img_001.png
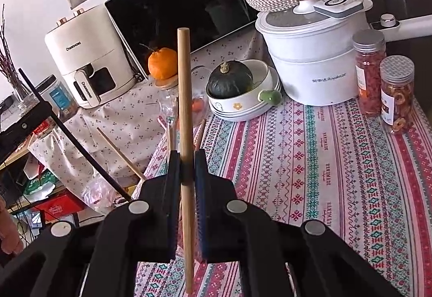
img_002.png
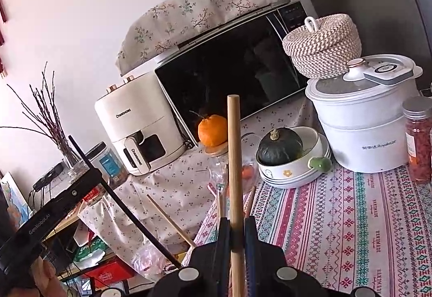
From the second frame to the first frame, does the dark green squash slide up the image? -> yes
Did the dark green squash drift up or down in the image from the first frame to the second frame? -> down
